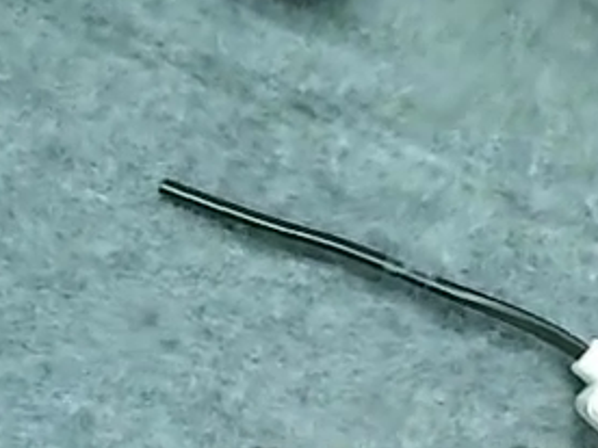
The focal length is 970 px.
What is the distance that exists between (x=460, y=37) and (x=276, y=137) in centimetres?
6.2

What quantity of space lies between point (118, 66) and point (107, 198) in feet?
0.13

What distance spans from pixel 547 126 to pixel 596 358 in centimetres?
7.0

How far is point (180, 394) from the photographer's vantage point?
0.935 ft

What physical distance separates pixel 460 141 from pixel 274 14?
0.219 feet

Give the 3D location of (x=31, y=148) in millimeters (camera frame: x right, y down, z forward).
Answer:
(-78, -22, 295)

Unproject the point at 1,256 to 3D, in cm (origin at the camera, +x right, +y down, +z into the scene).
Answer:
(-8.7, 1.0, 29.2)

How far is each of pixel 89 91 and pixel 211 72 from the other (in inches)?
1.42

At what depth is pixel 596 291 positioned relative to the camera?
11.06 inches

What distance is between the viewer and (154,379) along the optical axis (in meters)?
0.29

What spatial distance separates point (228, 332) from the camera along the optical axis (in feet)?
0.94

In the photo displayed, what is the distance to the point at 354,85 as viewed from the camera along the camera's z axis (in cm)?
29.3

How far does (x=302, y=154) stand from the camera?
0.954ft

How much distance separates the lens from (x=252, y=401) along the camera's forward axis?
0.931 feet

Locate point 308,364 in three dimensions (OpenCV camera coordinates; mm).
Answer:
(3, 41, 284)

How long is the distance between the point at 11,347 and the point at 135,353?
0.118ft

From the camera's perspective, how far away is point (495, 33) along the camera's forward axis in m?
0.29

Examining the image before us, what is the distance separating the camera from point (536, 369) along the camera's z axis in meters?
0.28
